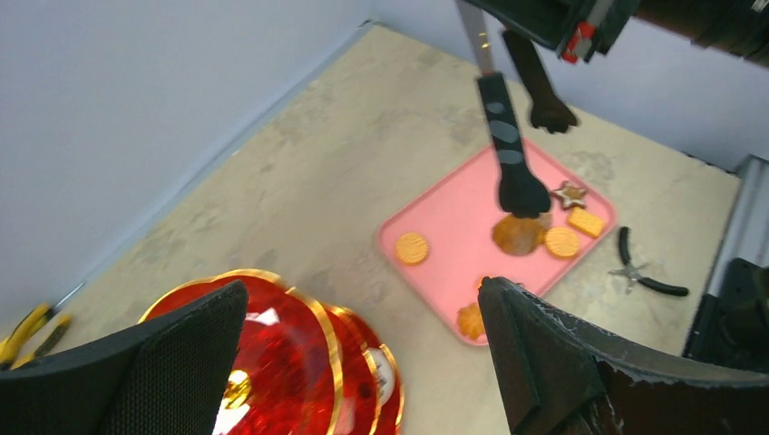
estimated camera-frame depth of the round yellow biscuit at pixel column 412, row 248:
55 centimeters
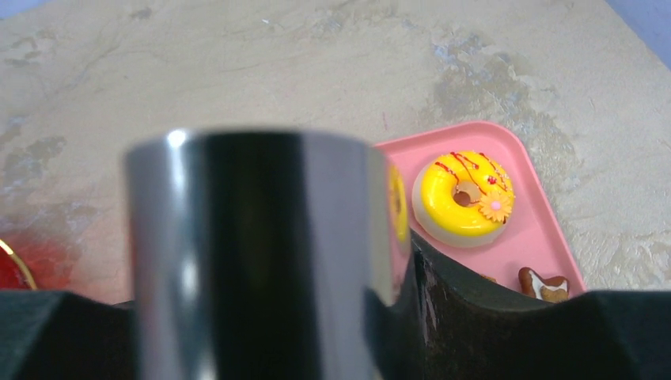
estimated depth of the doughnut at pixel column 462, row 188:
23 centimeters
